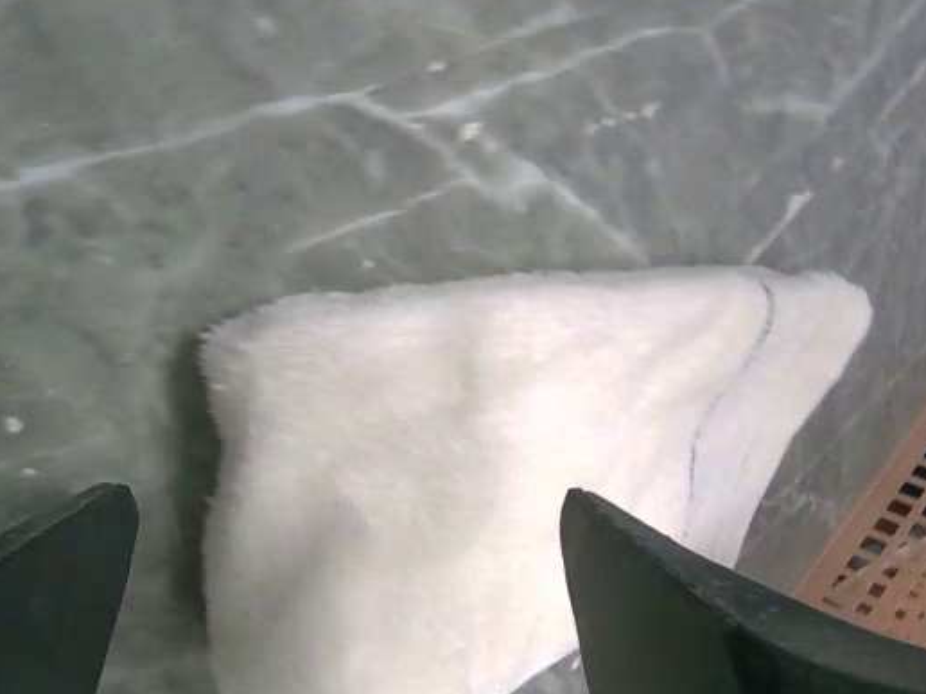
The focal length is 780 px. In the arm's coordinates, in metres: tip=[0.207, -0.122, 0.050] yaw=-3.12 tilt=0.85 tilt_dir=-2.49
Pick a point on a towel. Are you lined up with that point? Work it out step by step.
Towel: at (424, 406)
Spot straight below the gripper: (253, 450)
Gap right in the image ~ 0.045 m
Gap up in the image ~ -0.001 m
Image right, in the arm's axes = (cos(yaw), sin(yaw)) = (cos(-3.12), sin(-3.12)) = (-1.000, -0.022)
Image up, in the arm's axes = (-sin(yaw), cos(yaw)) = (0.022, -1.000)
Move = gap right * image right + gap up * image up = 0.045 * (-1.000, -0.022) + (-0.001) * (0.022, -1.000) = (-0.045, 0.000) m
New position = tip + move = (0.207, -0.122) + (-0.045, 0.000) = (0.162, -0.122) m
Length of the move = sqrt((-0.045)**2 + 0.000**2) = 0.045 m
Lined up (within 0.02 m)? 0.045 >= 0.02, so no
